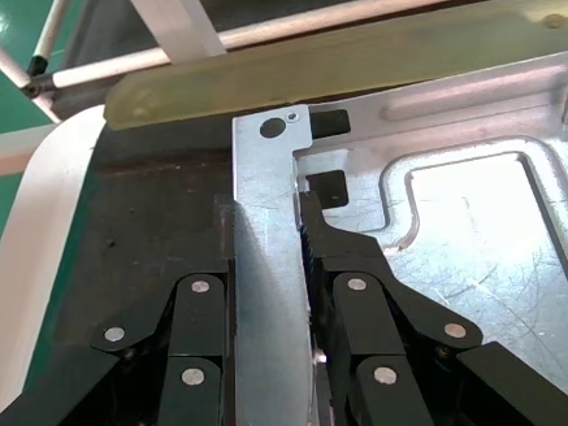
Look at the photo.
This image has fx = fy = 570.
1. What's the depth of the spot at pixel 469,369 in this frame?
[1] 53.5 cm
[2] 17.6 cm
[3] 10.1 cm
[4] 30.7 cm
3
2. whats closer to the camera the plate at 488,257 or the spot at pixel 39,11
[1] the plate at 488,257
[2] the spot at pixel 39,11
1
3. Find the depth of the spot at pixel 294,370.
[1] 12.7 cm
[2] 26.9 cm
1
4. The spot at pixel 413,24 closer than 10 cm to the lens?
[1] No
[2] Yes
1
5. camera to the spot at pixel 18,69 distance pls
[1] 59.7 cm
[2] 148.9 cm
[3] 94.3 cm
3
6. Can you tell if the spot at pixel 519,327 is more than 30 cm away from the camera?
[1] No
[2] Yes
1
